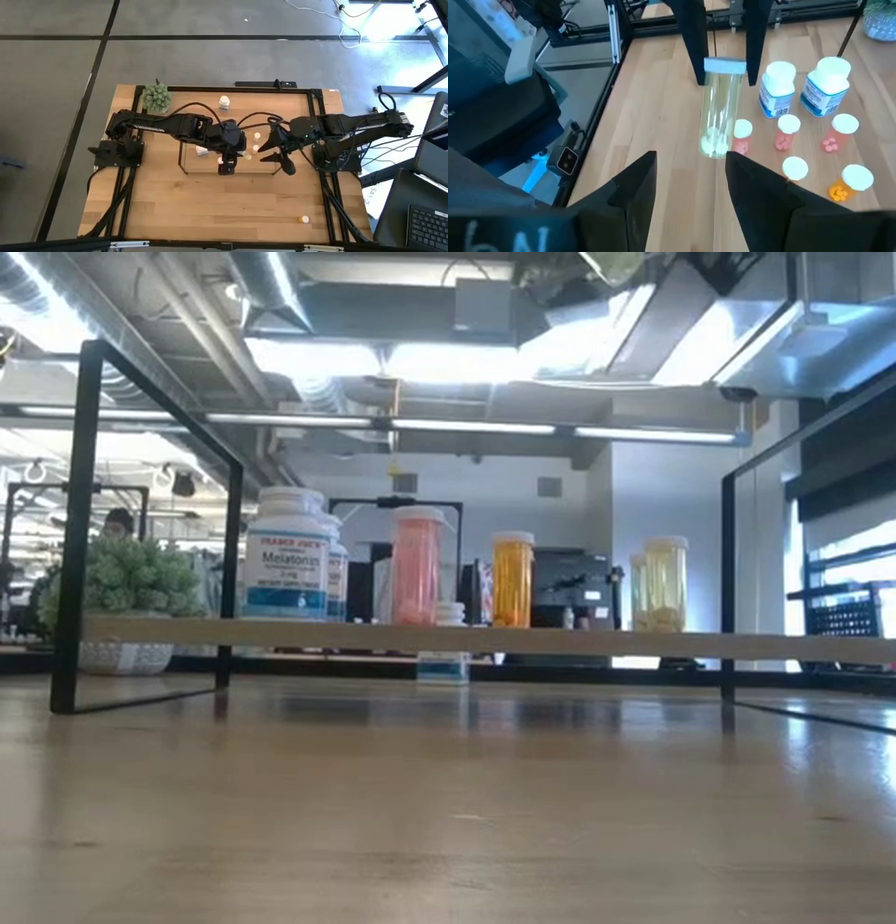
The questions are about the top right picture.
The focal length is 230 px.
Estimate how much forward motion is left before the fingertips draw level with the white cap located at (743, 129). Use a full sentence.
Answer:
Counting only the direction the gripper points, the white cap located at (743, 129) is ahead of the jaw tips by 18.8 cm.
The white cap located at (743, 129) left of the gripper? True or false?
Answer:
False
